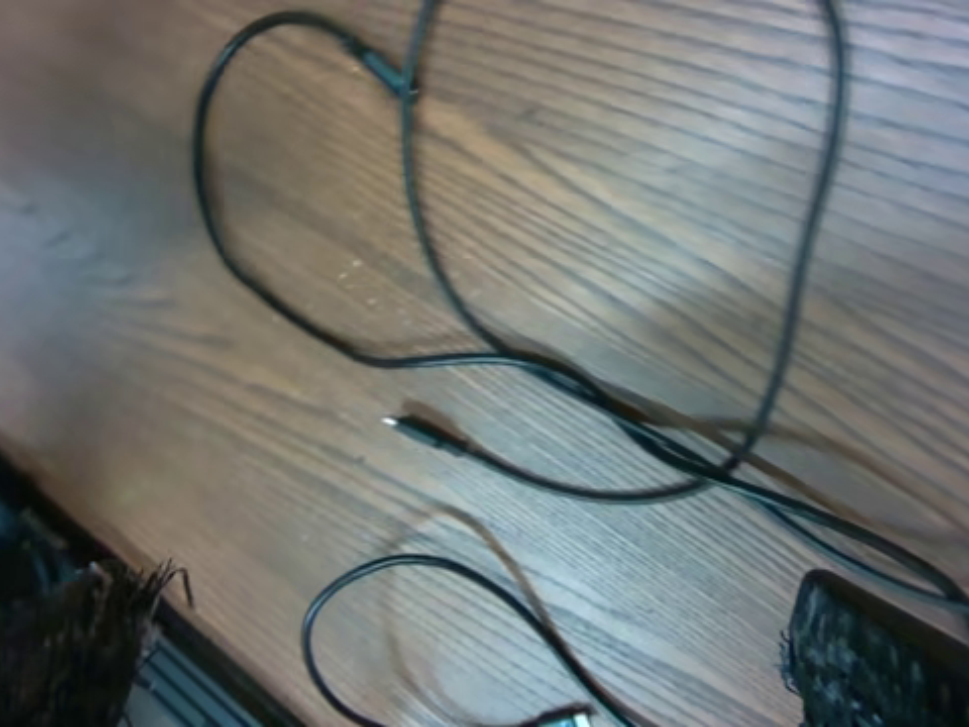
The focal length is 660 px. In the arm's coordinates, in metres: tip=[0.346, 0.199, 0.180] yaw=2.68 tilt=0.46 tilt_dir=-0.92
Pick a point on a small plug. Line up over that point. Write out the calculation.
Small plug: at (408, 425)
Going straight down, the gripper lands at: (672, 351)
Error right in the image ≈ -0.122 m
Error up in the image ≈ -0.049 m
Image right, in the arm's axes = (cos(yaw), sin(yaw)) = (cos(2.68), sin(2.68)) = (-0.895, 0.445)
Image up, in the arm's axes = (-sin(yaw), cos(yaw)) = (-0.445, -0.895)
Move = error right × image right + error up × image up = -0.122 × (-0.895, 0.445) + (-0.049) × (-0.445, -0.895) = (0.131, -0.010) m
Goal = tip + move = (0.346, 0.199) + (0.131, -0.010) = (0.477, 0.189) m
Length of the move = √(0.131² + (-0.010)²) = 0.131 m
Lined up already (within 0.02 m)? 0.131 ≥ 0.02, so no
